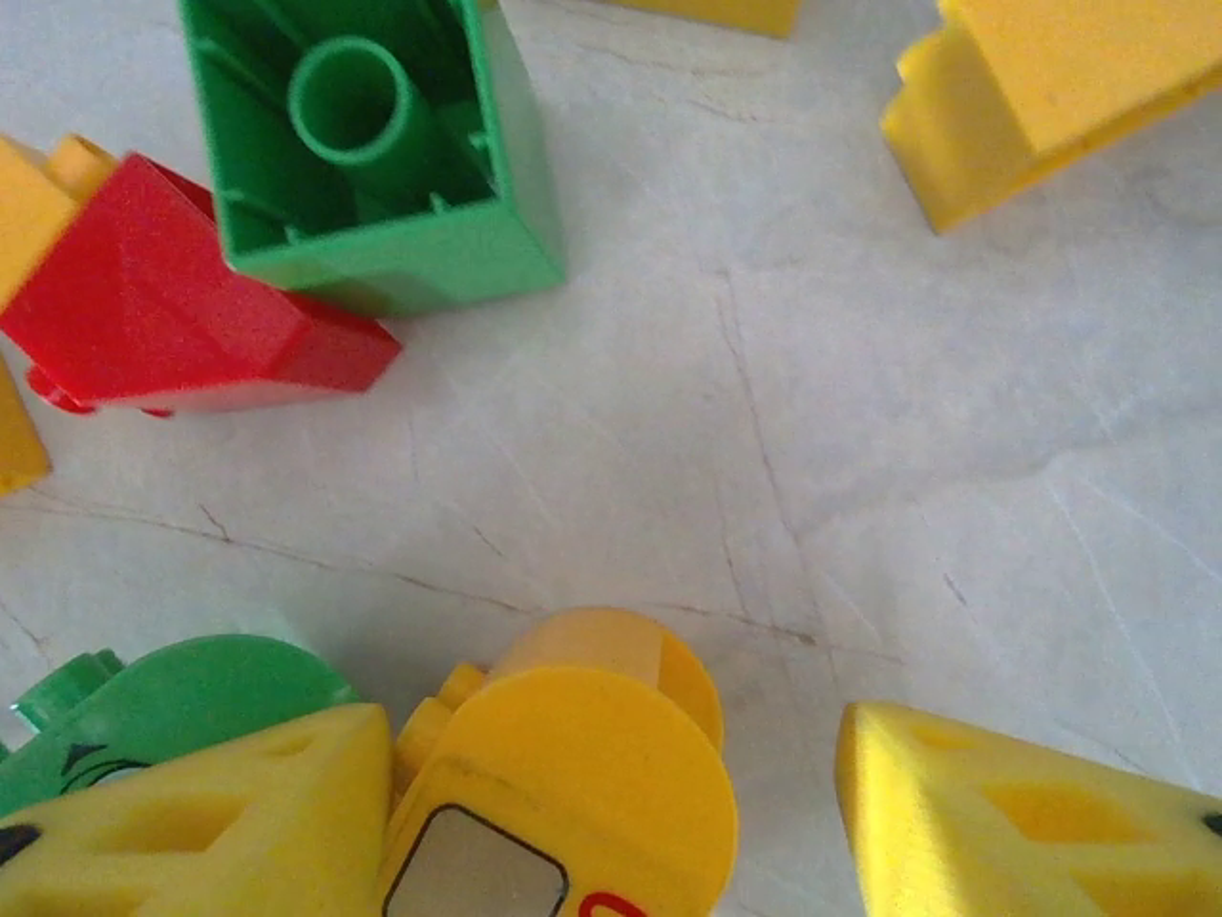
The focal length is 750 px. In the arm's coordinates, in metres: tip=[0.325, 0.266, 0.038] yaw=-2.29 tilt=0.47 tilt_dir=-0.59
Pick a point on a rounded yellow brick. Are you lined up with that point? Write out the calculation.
Rounded yellow brick: pixel (573, 784)
Where the gripper would land: (614, 744)
Gap right in the picture: about -0.004 m
Gap up in the picture: about -0.001 m
Picture right, in the arm's axes = (cos(yaw), sin(yaw)) = (cos(-2.29), sin(-2.29)) = (-0.659, -0.752)
Picture up, in the arm's axes = (-sin(yaw), cos(yaw)) = (0.752, -0.659)
Move = gap right * picture right + gap up * picture up = -0.004 * (-0.659, -0.752) + (-0.001) * (0.752, -0.659) = (0.002, 0.004) m
Target = tip + move = (0.325, 0.266) + (0.002, 0.004) = (0.327, 0.270) m
Distance to move = sqrt(0.002^2 + 0.004^2) = 0.004 m
Lined up (within 0.02 m)? 0.004 < 0.02, so yes
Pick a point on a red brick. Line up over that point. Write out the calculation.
Red brick: pixel (163, 306)
Where the gripper would land: (614, 744)
Gap right in the picture: about -0.054 m
Gap up in the picture: about 0.055 m
Picture right, in the arm's axes = (cos(yaw), sin(yaw)) = (cos(-2.29), sin(-2.29)) = (-0.659, -0.752)
Picture up, in the arm's axes = (-sin(yaw), cos(yaw)) = (0.752, -0.659)
Move = gap right * picture right + gap up * picture up = -0.054 * (-0.659, -0.752) + 0.055 * (0.752, -0.659) = (0.077, 0.004) m
Target = tip + move = (0.325, 0.266) + (0.077, 0.004) = (0.402, 0.270) m
Distance to move = sqrt(0.077^2 + 0.004^2) = 0.077 m
Lined up before moving (within 0.02 m)? 0.077 >= 0.02, so no
